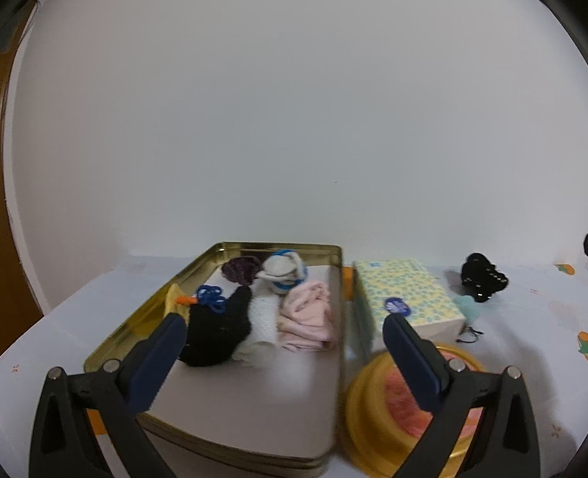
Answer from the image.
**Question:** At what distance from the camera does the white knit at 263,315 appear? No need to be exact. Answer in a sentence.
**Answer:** The estimated depth of the white knit at 263,315 from the camera is 21 cm.

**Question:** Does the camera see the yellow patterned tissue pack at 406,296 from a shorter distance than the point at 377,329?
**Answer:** No.

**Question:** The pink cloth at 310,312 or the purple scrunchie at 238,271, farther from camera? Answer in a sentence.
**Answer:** Of the pink cloth at 310,312 and the purple scrunchie at 238,271, the one sitting further away is the purple scrunchie.

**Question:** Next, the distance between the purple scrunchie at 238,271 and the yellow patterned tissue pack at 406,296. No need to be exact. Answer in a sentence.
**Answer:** The real-world distance between the purple scrunchie at 238,271 and the yellow patterned tissue pack at 406,296 is approximately 21 cm.

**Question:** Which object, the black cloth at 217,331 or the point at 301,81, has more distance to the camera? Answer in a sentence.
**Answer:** Of the two, the black cloth at 217,331 and the point at 301,81, the farther is the point at 301,81.

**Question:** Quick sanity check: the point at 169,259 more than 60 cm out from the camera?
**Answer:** No.

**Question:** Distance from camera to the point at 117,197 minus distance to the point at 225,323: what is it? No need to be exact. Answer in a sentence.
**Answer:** The extra depth of the point at 117,197 over the point at 225,323 is 20 cm.

